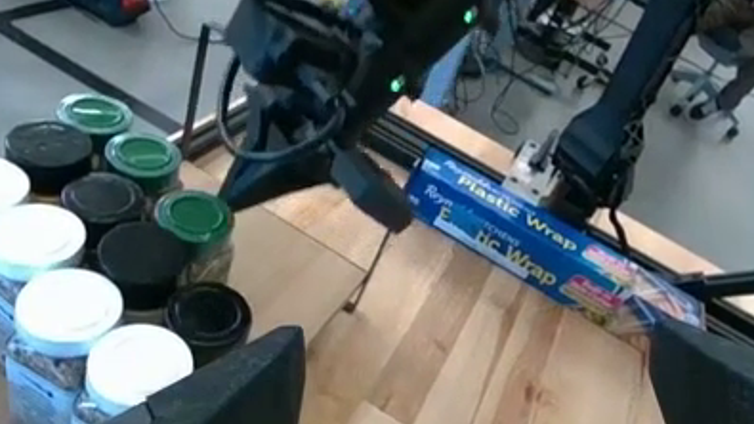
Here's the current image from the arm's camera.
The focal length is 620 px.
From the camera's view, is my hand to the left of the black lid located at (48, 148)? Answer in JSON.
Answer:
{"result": false}
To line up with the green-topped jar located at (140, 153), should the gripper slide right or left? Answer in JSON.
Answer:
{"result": "left"}
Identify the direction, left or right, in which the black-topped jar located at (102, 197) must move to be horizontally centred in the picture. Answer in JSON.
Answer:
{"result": "right"}
